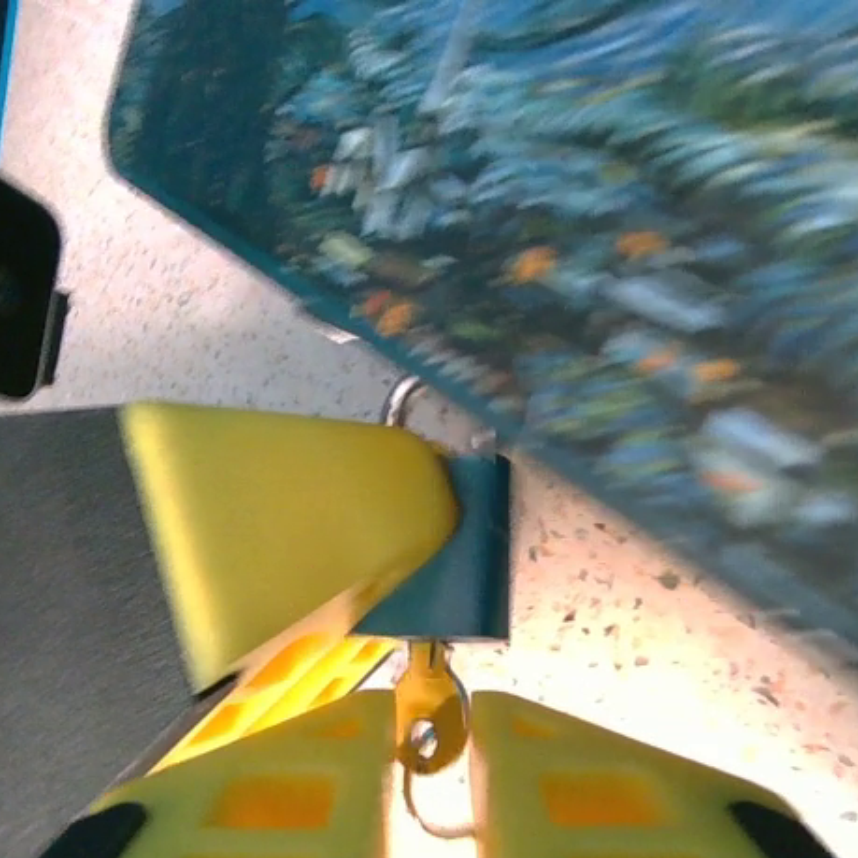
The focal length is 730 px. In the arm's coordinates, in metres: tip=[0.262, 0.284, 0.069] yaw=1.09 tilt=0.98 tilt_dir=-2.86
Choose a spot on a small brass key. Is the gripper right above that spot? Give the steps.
Small brass key: pixel (423, 690)
Where the gripper would land: (442, 726)
Offset right in the image ≈ -0.002 m
Offset up in the image ≈ 0.004 m
Image right, in the arm's axes = (cos(yaw), sin(yaw)) = (cos(1.09), sin(1.09)) = (0.462, 0.887)
Image up, in the arm's axes = (-sin(yaw), cos(yaw)) = (-0.887, 0.462)
Move = offset right × image right + offset up × image up = -0.002 × (0.462, 0.887) + 0.004 × (-0.887, 0.462) = (-0.004, 0.000) m
New position = tip + move = (0.262, 0.284) + (-0.004, 0.000) = (0.258, 0.284) m
Length of the move = √((-0.004)² + 0.000²) = 0.004 m
Lined up (within 0.02 m)? 0.004 < 0.02, so yes
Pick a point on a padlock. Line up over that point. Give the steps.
Padlock: pixel (470, 563)
Where the gripper would land: (442, 726)
Offset right in the image ≈ 0.004 m
Offset up in the image ≈ 0.020 m
Image right, in the arm's axes = (cos(yaw), sin(yaw)) = (cos(1.09), sin(1.09)) = (0.462, 0.887)
Image up, in the arm's axes = (-sin(yaw), cos(yaw)) = (-0.887, 0.462)
Move = offset right × image right + offset up × image up = 0.004 × (0.462, 0.887) + 0.020 × (-0.887, 0.462) = (-0.016, 0.013) m
New position = tip + move = (0.262, 0.284) + (-0.016, 0.013) = (0.246, 0.297) m
Length of the move = √((-0.016)² + 0.013²) = 0.021 m
Lined up before the move (within 0.02 m)? 0.021 ≥ 0.02, so no
